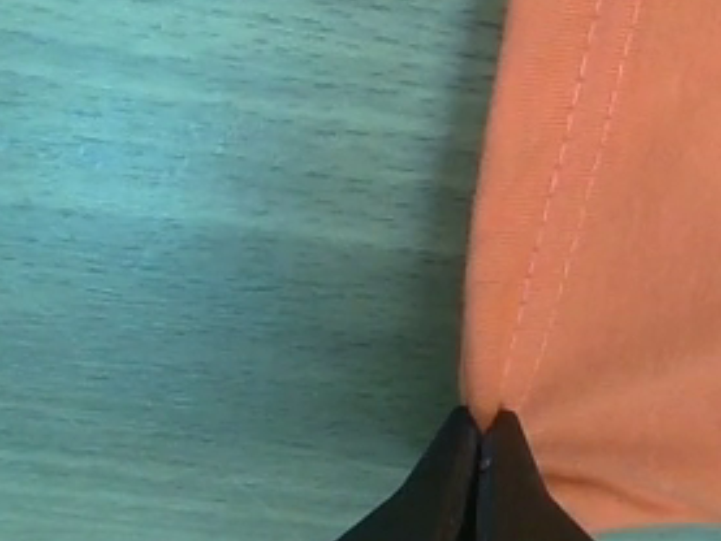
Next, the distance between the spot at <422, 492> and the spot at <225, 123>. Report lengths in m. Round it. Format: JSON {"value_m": 0.06}
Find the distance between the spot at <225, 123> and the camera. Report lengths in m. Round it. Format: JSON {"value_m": 0.14}
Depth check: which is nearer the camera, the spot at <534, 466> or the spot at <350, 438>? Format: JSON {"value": "spot at <534, 466>"}
